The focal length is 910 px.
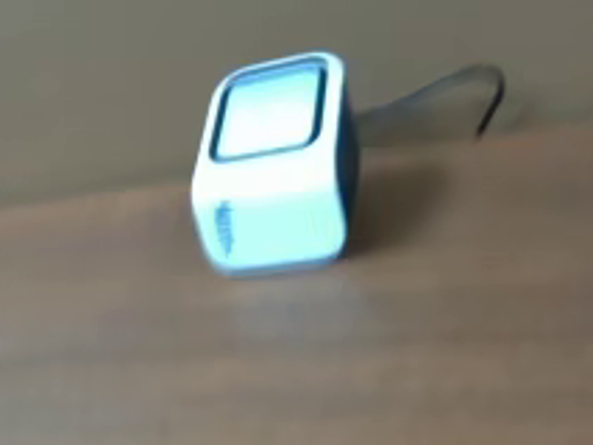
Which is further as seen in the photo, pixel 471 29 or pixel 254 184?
pixel 471 29

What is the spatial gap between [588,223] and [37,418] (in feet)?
1.023

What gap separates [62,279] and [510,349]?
322 millimetres

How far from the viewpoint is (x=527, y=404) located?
0.384 m

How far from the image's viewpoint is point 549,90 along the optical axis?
62.0 cm

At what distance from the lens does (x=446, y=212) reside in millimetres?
548

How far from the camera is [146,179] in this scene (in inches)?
29.07

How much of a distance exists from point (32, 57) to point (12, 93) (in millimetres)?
40

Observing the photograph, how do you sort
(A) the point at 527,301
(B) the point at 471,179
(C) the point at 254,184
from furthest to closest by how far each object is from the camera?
(B) the point at 471,179 > (C) the point at 254,184 > (A) the point at 527,301

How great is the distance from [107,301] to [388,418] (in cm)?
23.4

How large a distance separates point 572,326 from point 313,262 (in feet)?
0.535

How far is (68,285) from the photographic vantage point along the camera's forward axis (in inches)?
23.74

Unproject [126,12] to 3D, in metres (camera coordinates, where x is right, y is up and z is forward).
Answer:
(-0.126, 0.154, 0.667)

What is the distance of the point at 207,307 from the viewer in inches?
20.70

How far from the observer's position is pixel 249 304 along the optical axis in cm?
51.6

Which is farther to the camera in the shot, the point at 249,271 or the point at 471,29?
the point at 471,29

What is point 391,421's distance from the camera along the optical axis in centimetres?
39.5

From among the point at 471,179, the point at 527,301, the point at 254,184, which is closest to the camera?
the point at 527,301

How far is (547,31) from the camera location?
1.975 ft

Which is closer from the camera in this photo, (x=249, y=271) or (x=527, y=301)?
(x=527, y=301)

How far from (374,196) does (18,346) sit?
246 millimetres

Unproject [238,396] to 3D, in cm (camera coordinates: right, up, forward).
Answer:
(-3.0, -8.6, 44.0)

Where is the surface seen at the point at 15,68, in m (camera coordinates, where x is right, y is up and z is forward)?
(-0.226, 0.123, 0.714)
